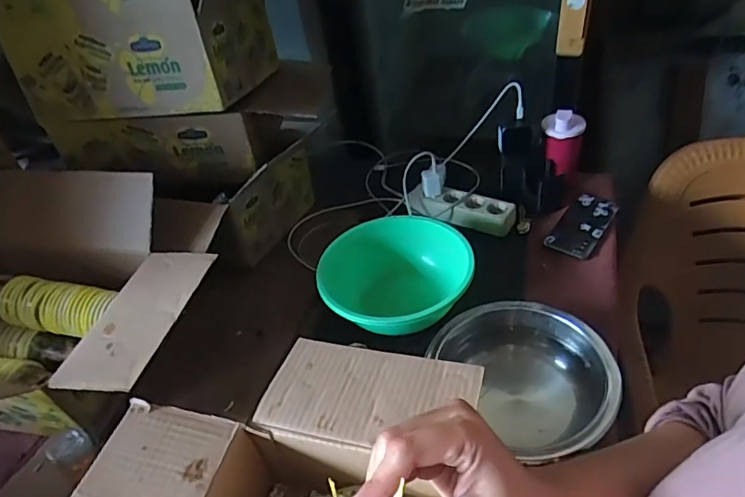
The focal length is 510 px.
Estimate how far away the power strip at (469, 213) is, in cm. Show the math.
Edges: (409, 194), (515, 222)
Actual span across the view ≈ 20.6 cm
Span in pixels = √((515 - 409)² + (222 - 194)²) = 110 px
Depth = focal length × actual span / span in pixels = 510 × 20.6 / 110 = 95.5 cm
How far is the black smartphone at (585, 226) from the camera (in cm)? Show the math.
Edges: (600, 197), (564, 254)
Actual span across the view ≈ 12.0 cm
Span in pixels = √((600 - 564)² + (254 - 197)²) = 67 px
Depth = focal length × actual span / span in pixels = 510 × 12.0 / 67 = 91.3 cm
